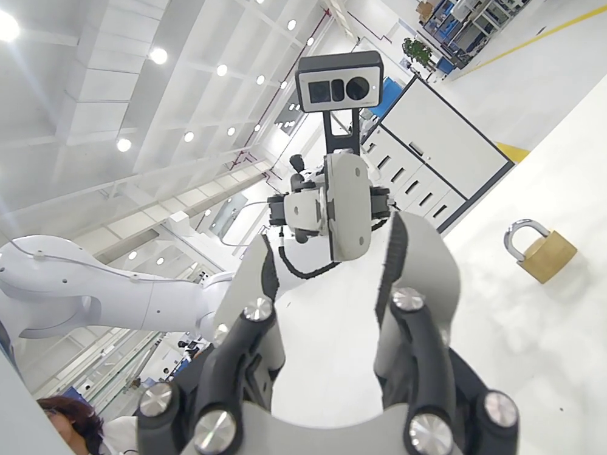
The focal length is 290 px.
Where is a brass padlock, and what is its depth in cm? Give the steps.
Position in the image: (551, 251)
Edges: (521, 265), (550, 231)
Size in the image = √((550 - 521)² + (265 - 231)²) = 45 px
Actual size ≈ 4.2 cm
Depth = focal length × actual size / size in the image = 290 × 4.2 / 45 = 27.1 cm
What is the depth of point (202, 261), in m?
5.15
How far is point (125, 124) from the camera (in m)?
3.81
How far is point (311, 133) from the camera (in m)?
5.61
